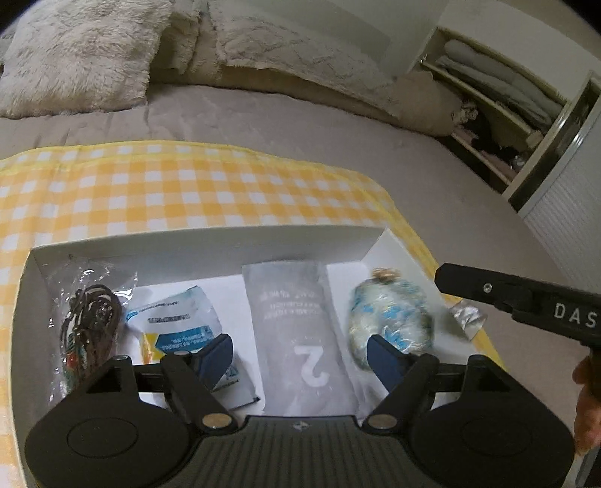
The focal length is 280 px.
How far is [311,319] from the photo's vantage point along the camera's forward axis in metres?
0.203

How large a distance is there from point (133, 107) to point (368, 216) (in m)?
0.445

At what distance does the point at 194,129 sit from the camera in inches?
14.68

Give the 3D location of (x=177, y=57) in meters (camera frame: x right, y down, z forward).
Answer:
(-0.272, -0.482, 0.440)

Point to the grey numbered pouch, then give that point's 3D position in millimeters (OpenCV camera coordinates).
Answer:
(296, 330), at (-2, 39, 192)

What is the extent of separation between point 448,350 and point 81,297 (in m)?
0.300

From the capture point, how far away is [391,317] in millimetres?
205

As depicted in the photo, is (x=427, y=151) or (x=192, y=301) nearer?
(x=192, y=301)

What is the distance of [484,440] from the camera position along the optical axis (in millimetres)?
45

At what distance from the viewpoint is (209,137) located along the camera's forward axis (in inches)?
14.63

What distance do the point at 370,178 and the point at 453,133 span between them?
102.5 cm

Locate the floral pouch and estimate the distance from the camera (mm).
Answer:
[390, 319], 205 mm

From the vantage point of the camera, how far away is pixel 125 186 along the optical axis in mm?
243

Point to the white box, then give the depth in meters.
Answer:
(195,240), 0.187 meters

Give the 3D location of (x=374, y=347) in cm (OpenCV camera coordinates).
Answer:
(3.6, 3.6, 13.0)

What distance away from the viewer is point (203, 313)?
0.630 feet

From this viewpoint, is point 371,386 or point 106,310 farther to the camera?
point 371,386

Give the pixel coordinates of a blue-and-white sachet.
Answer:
(176,326)

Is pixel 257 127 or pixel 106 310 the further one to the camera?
pixel 257 127

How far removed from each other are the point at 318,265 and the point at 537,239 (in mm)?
1094

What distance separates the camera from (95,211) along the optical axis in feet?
0.692
